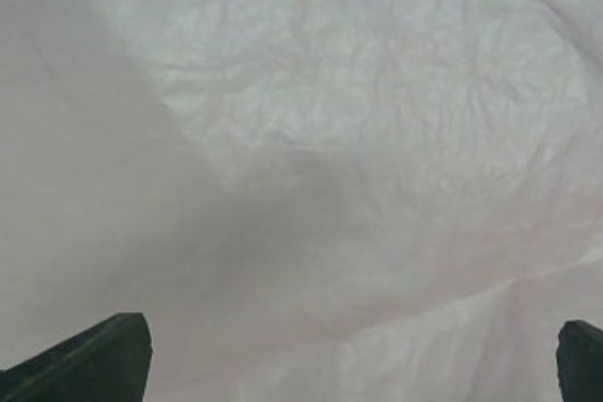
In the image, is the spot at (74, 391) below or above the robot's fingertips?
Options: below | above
below
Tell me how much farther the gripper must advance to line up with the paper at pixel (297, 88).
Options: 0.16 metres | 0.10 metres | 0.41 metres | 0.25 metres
0.16 metres
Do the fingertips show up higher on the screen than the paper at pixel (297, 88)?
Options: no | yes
no
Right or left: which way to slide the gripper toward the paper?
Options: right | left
left
